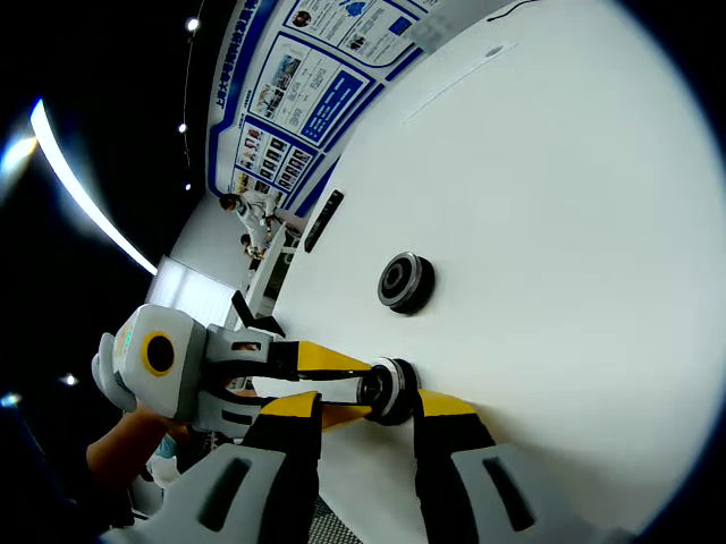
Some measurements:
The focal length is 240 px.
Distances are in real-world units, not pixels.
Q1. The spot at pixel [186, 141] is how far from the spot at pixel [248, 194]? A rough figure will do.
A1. 69 inches

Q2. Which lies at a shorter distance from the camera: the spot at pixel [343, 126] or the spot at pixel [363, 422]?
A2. The spot at pixel [363, 422]

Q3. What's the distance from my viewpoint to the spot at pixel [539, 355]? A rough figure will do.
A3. 3 inches

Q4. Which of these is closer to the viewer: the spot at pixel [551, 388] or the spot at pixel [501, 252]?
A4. The spot at pixel [551, 388]

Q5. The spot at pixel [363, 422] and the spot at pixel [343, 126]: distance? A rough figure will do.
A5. 104 inches

